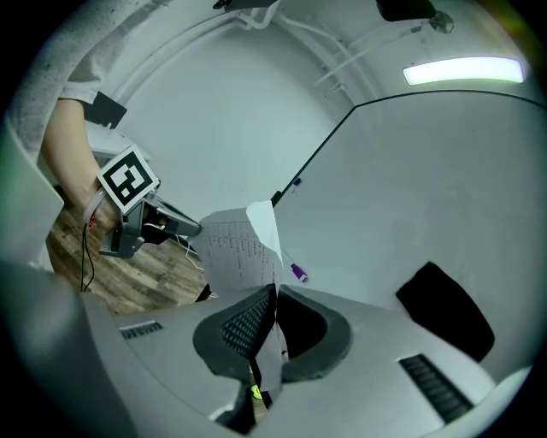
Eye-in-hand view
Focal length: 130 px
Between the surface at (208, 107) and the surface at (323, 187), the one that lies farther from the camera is the surface at (208, 107).
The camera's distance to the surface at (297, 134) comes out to 5.5 ft.
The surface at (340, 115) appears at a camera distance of 5.8 ft.
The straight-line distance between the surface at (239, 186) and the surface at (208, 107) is 3.7 ft.
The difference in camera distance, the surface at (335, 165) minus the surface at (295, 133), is -4.4 ft.
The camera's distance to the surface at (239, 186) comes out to 5.3 ft.
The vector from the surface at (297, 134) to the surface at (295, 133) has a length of 0.1 ft.
